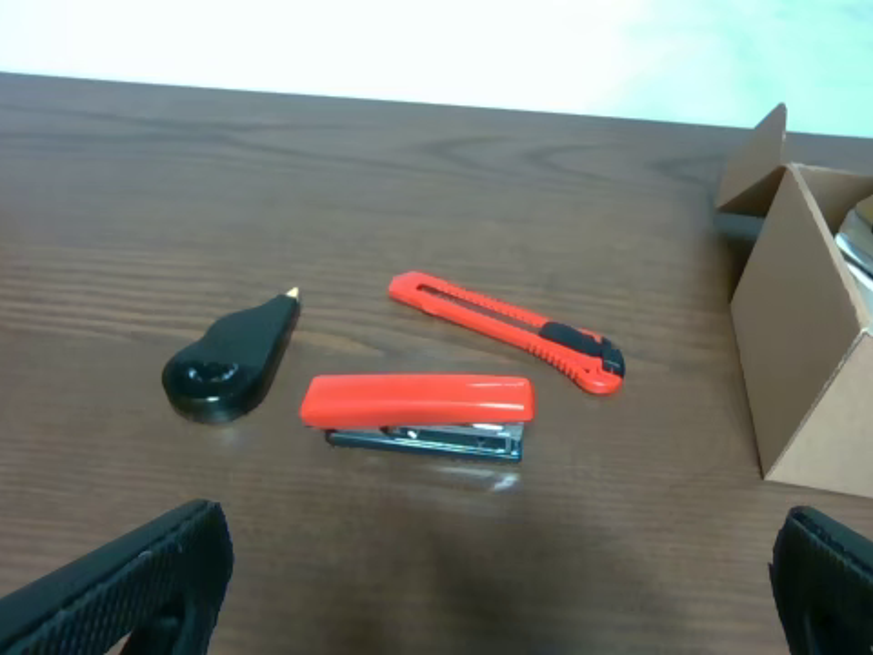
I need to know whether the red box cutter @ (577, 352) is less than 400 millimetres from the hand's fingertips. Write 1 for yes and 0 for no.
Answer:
1
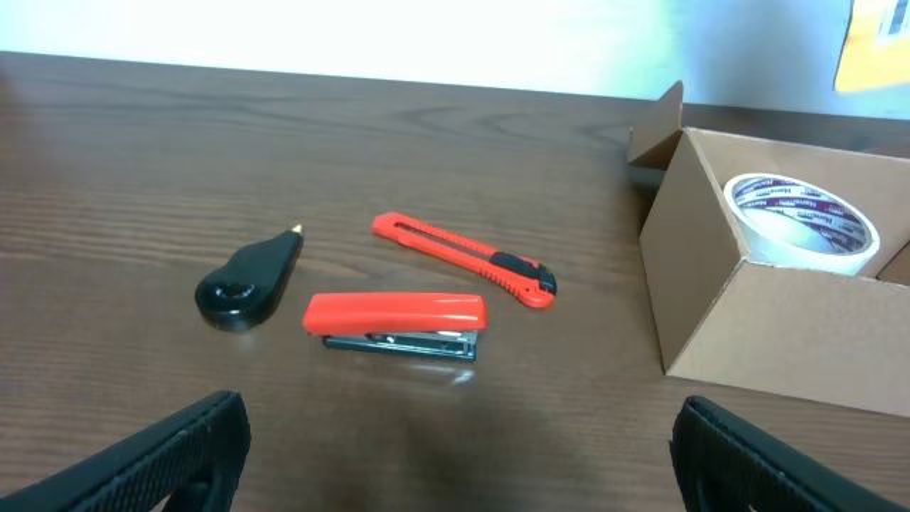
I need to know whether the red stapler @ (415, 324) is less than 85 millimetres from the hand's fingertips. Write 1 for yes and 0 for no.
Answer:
0
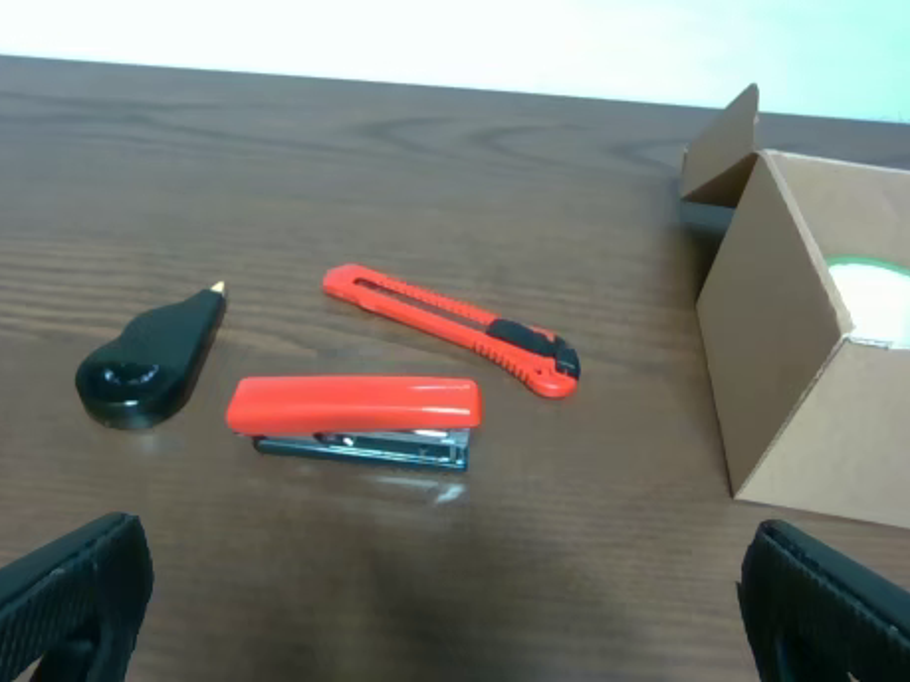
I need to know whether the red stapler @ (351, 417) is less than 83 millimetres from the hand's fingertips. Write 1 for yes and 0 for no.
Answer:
0
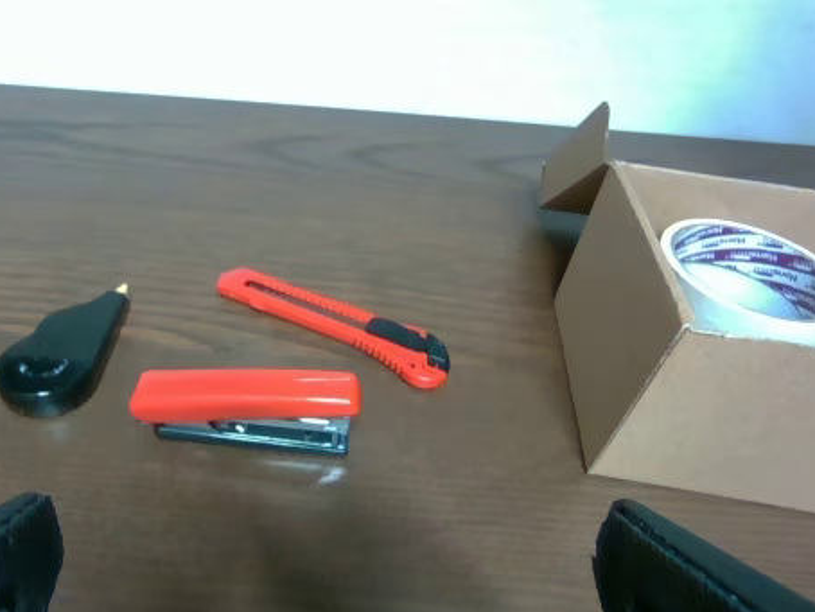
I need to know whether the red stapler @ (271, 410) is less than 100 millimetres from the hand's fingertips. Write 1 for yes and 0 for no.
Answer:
0
